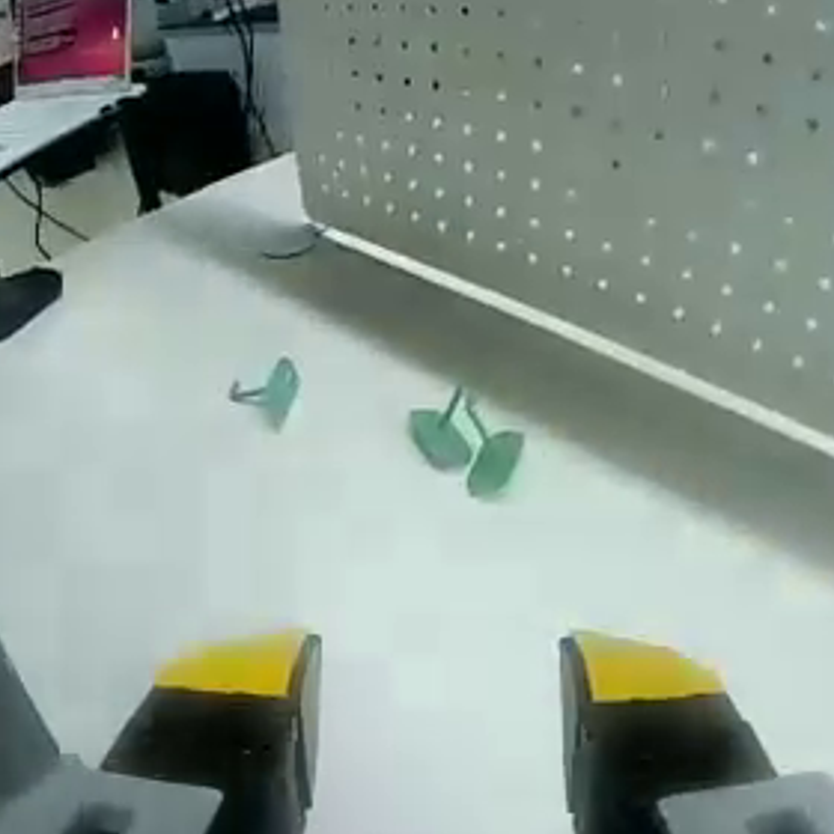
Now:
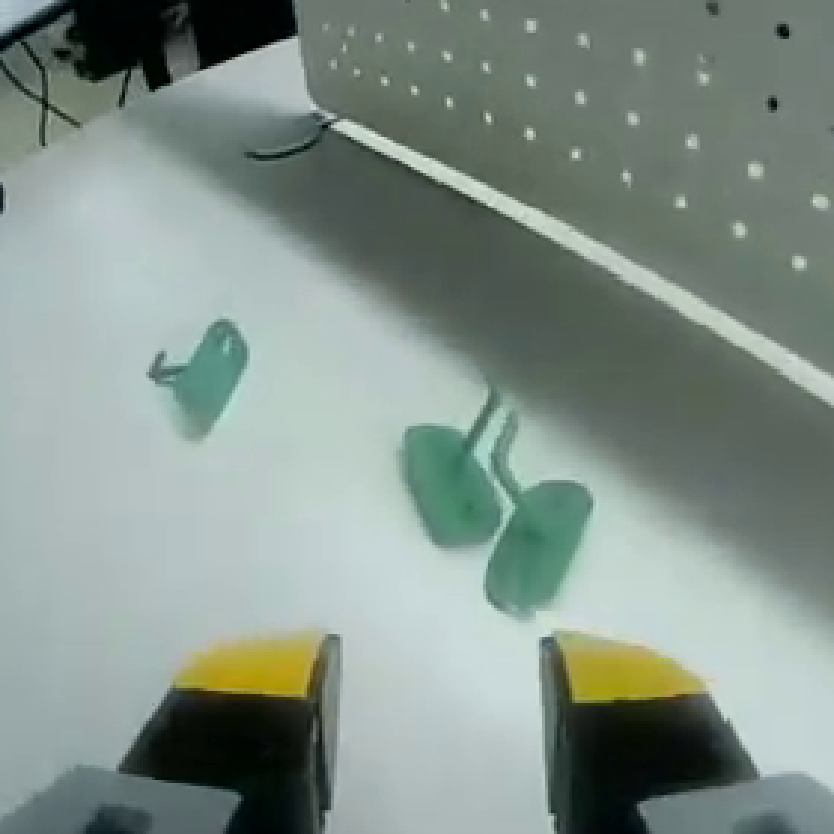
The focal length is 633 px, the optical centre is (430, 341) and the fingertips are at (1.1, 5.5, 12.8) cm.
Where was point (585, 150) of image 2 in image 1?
[533, 254]
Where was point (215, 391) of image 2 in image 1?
[282, 405]
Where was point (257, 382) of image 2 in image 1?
[309, 401]
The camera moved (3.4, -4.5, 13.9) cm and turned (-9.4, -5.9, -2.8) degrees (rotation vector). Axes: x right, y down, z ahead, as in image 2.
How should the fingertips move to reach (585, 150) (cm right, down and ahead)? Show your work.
Same point in image 1: (533, 254)
Lens distortion: too large to triangulate
Estimated depth ~ 24.8 cm
Right of the camera ~ 6.4 cm
Down from the camera ~ -7.9 cm
Offset = (right, down, depth) - fingertips = (6.4, -7.9, 24.8) - (1.1, 5.5, 12.8) = (5.3, -13.4, 12.0) cm
Would the fingertips close on that exact spot? no
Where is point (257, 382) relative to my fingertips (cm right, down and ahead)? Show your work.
Same point in image 1: (309, 401)
Lens distortion: small
Without the rotation = (309, 401) rotated by (9.4, 5.9, 2.8) degrees = (376, 292)
Parallax in x = 376 - 257 = 119 px
Pixels from centre = 376 - 430 = -54 px
Depth = (focal length * move right - pixels from centre * move ahead) / parallax = (633 * 3.4 - (-54) * 13.9) / 119 = (2152.2 - (-750.6)) / 119 = 2902.8 / 119 = 24.4 cm
Right of the camera ~ -6.9 cm
Down from the camera ~ 1.6 cm
Offset = (right, down, depth) - fingertips = (-6.9, 1.6, 24.4) - (1.1, 5.5, 12.8) = (-8.0, -3.9, 11.6) cm
Would the fingertips close on that exact spot? no
